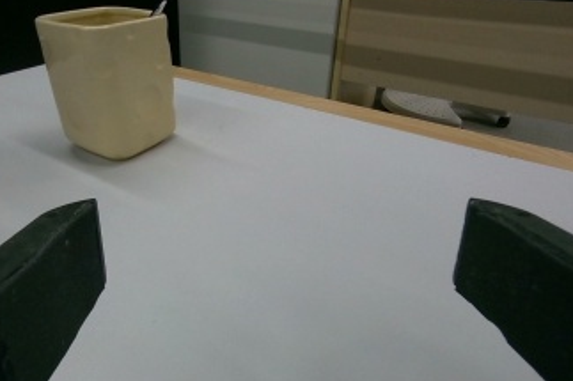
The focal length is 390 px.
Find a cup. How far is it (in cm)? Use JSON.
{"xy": [103, 43], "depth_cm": 27.1}
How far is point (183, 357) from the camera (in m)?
0.176
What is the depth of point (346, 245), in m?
0.241
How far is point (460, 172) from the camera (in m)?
0.317
